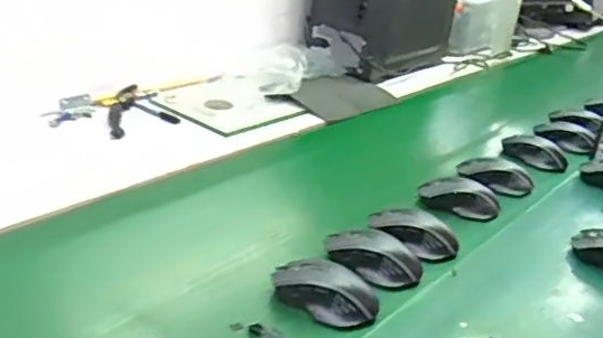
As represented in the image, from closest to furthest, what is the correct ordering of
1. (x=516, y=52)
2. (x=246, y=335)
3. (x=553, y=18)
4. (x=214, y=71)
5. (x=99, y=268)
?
1. (x=246, y=335)
2. (x=99, y=268)
3. (x=214, y=71)
4. (x=516, y=52)
5. (x=553, y=18)

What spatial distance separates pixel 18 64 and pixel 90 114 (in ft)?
0.493

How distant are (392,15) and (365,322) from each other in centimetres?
88.2

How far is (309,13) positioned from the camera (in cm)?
145.8

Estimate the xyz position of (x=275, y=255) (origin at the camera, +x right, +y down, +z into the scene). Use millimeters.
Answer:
(-32, 104, 803)

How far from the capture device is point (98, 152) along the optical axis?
1.015 metres

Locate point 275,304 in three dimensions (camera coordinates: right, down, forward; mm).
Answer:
(-28, 144, 708)

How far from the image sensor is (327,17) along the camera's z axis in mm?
1434

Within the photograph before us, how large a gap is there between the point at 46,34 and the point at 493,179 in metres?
0.793

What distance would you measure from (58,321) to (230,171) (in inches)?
12.70

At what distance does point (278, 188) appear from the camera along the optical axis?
1090mm

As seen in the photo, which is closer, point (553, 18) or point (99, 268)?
point (99, 268)

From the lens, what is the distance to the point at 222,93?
1265 mm

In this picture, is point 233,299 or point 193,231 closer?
point 233,299

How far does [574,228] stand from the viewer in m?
0.993

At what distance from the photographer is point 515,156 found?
3.884ft

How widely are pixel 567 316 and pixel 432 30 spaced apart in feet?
3.156

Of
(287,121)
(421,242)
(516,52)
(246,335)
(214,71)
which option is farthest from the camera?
(516,52)

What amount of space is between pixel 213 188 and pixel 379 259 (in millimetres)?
340

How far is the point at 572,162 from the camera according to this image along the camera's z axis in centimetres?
113.2

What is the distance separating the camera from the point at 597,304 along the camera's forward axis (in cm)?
75.6

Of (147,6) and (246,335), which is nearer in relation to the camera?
(246,335)

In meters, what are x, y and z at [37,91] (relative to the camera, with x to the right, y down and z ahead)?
(-0.459, -0.136, 1.144)
